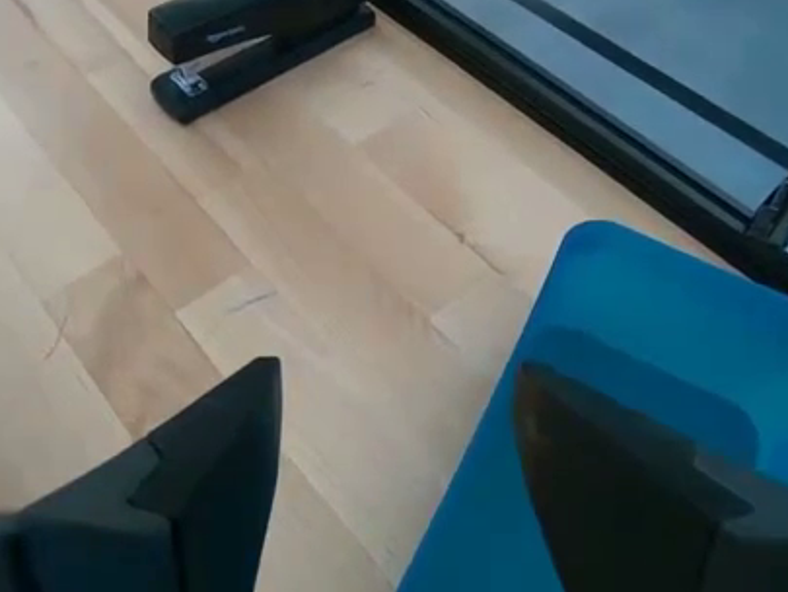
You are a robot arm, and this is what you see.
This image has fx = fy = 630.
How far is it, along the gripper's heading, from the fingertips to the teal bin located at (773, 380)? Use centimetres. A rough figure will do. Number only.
14

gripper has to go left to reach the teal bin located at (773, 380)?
no

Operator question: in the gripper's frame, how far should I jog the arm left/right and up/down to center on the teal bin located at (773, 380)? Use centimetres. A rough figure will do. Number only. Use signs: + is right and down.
(18, 7)

